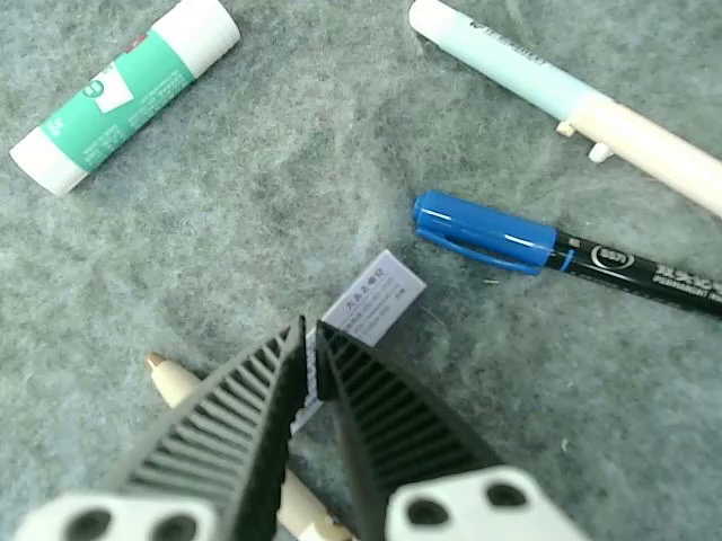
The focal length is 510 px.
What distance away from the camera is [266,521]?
8.9cm

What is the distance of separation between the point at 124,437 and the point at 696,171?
19.5cm

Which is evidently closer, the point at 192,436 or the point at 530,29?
the point at 192,436

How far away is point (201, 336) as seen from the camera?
0.17m

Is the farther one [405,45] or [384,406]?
[405,45]

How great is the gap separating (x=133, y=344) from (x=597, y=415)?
0.15 metres

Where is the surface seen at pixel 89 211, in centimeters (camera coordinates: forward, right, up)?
(18.9, -10.0, 2.3)

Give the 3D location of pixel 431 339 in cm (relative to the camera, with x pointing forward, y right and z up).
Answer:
(16.0, 2.2, -2.1)

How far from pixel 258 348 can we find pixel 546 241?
0.291 ft

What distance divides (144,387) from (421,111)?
133 millimetres

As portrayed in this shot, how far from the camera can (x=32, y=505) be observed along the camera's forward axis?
0.17 meters

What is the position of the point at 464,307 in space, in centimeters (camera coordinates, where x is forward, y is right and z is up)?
(16.1, 3.3, -1.1)

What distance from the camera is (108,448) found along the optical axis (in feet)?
0.55

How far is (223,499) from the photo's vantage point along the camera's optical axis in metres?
0.08

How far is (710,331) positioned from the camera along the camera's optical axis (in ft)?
0.48

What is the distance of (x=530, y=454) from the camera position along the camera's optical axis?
0.486 feet

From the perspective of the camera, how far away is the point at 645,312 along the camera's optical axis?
152 millimetres

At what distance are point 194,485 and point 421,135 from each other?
134 mm

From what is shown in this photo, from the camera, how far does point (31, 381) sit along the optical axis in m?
0.18

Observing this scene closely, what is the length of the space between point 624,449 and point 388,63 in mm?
147
